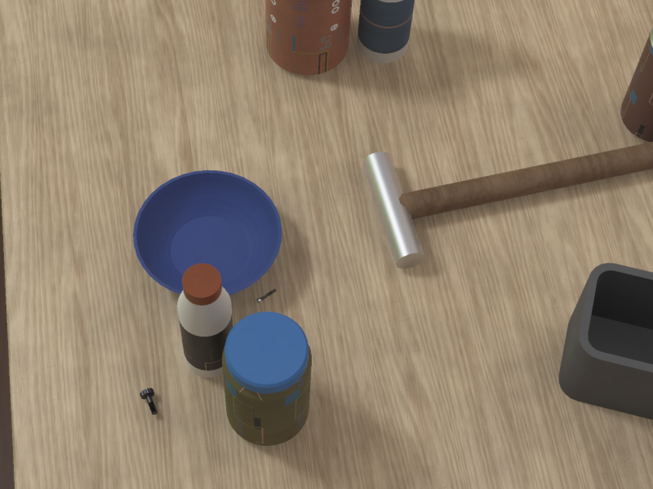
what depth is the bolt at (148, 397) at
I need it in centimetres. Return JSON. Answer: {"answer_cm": 107.0}
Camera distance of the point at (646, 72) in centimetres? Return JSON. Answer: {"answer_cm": 115.9}
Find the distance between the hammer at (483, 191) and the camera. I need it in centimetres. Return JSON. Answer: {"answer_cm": 116.5}
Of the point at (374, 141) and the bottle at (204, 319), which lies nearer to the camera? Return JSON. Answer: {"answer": "bottle at (204, 319)"}
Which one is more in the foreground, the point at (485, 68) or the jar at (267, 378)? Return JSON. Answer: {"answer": "jar at (267, 378)"}
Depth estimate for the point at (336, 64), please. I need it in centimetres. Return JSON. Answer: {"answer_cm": 125.0}
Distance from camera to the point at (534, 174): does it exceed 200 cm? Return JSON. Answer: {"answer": false}
